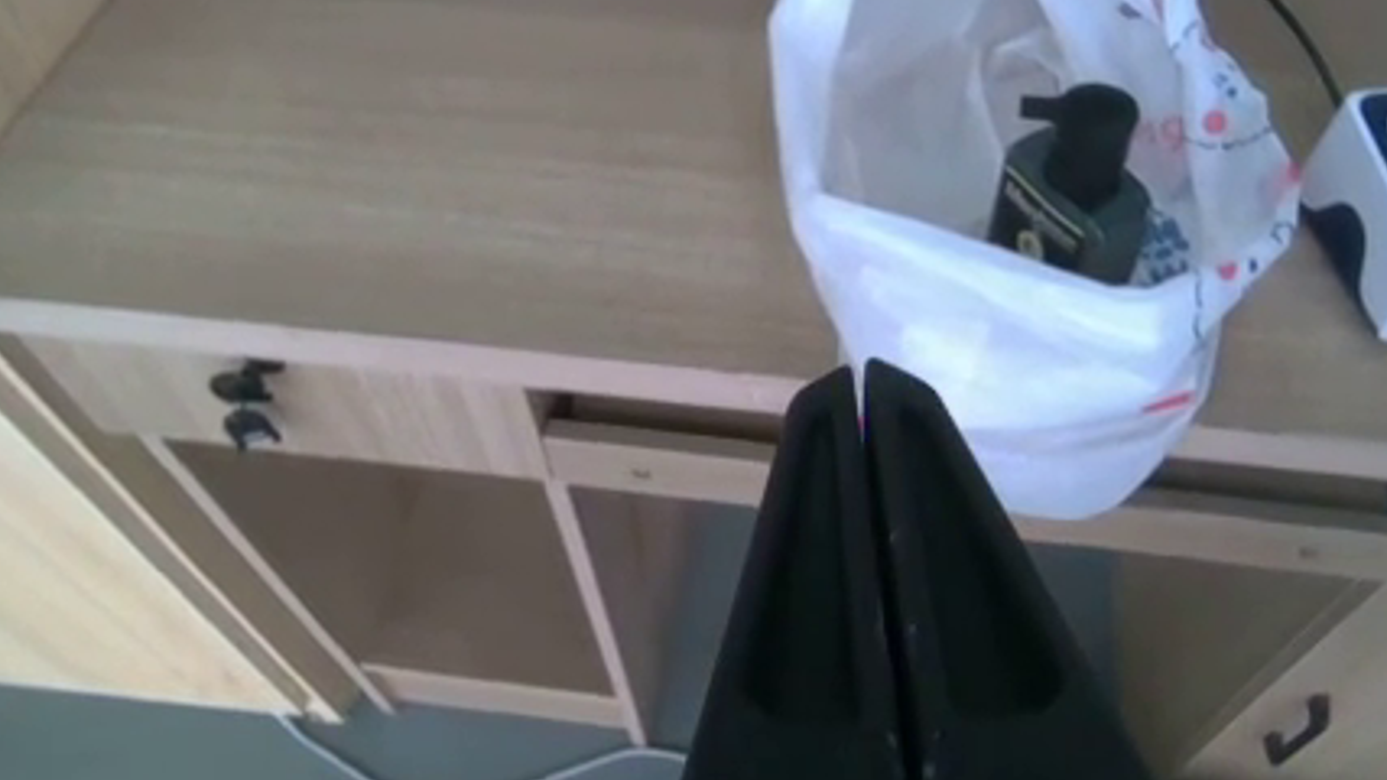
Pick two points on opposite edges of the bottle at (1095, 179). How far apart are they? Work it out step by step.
Actual size ≈ 6.1 cm
Opposite edges: (1007, 154), (1147, 195)
Apparent size = √((1147 - 1007)² + (195 - 154)²) = 146 px
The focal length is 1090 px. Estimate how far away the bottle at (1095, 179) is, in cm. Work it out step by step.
Distance = focal length · actual size / apparent size = 1090 · 6.1 / 146 = 45.5 cm
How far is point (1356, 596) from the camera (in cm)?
67.2
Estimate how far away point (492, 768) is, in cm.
114.5
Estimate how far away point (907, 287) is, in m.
0.451
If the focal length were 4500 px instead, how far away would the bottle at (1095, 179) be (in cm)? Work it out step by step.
Distance = focal length · actual size / apparent size = 4500 · 6.1 / 146 = 188.0 cm
